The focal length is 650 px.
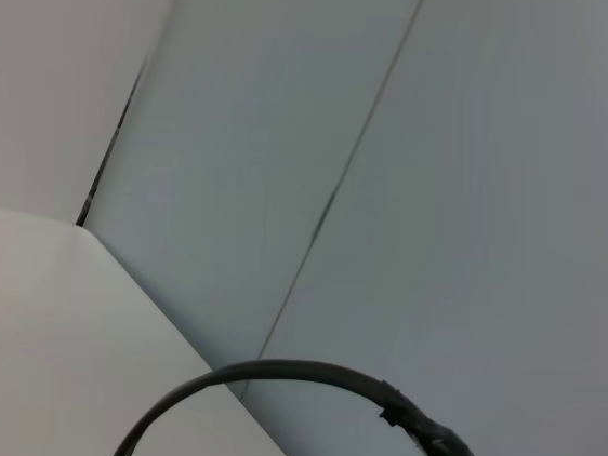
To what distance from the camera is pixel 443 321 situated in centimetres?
45.4

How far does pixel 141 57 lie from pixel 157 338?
1.182 ft

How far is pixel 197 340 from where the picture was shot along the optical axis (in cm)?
64.7

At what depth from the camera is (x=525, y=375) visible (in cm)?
40.5

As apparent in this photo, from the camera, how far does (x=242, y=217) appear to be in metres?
0.631

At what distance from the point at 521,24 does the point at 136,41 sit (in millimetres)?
488

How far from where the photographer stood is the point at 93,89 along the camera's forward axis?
778 millimetres

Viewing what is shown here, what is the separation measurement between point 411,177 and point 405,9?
144 millimetres

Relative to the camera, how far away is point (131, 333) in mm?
608

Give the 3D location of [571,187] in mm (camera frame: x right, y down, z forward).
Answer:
(164, -25, 405)

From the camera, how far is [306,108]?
1.950ft

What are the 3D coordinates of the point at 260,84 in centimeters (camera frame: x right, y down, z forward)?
(-4.3, -14.2, 64.8)

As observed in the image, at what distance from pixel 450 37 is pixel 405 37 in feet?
0.148

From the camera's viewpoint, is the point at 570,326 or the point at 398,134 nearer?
the point at 570,326

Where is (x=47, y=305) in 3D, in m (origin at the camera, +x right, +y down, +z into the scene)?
(-0.227, 0.068, 0.585)

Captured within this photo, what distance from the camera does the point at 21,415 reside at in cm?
42.0

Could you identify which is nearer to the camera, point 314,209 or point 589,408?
point 589,408

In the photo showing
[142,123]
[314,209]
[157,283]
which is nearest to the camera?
[314,209]

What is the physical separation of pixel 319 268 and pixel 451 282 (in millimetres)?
129

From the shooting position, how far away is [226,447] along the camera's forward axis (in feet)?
1.626

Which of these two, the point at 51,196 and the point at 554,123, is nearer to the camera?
the point at 554,123

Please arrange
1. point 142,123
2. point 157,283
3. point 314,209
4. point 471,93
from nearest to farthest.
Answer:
point 471,93 < point 314,209 < point 157,283 < point 142,123

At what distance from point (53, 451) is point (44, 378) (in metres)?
0.084
